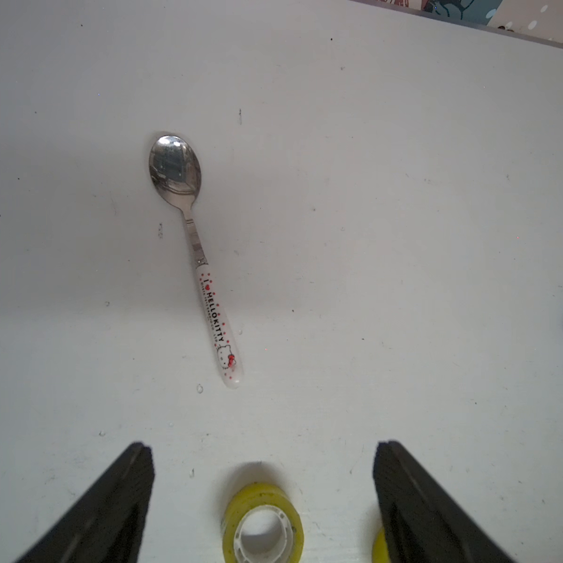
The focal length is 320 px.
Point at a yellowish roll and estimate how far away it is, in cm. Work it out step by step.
Pixel: (257, 497)
Edges: (222, 522), (300, 522)
Size in the image = 300 - 222 = 78 px
Physical size ~ 4.8 cm
Distance = focal length * physical size / size in the image = 320 * 4.8 / 78 = 19.7 cm
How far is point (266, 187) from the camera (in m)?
0.26
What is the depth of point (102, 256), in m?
0.23
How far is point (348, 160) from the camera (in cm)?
28.2
